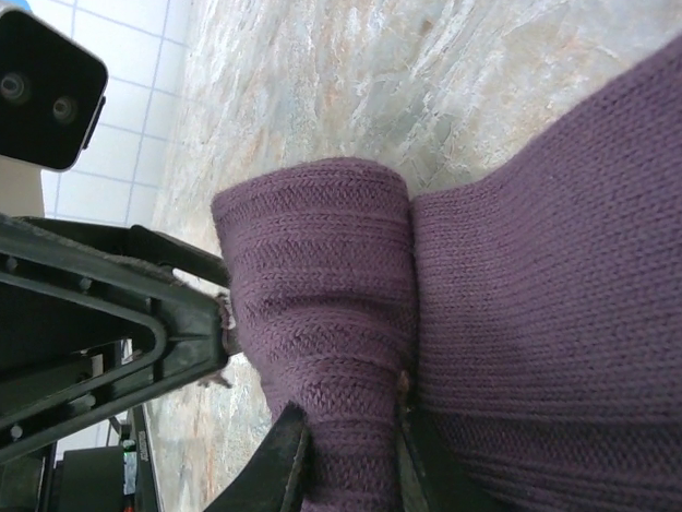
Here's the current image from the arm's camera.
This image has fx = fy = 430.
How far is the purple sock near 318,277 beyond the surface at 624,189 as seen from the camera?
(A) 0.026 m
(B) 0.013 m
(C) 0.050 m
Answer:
A
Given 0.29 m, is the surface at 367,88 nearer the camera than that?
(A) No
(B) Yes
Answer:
B
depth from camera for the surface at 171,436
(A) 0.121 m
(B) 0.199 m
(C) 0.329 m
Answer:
C
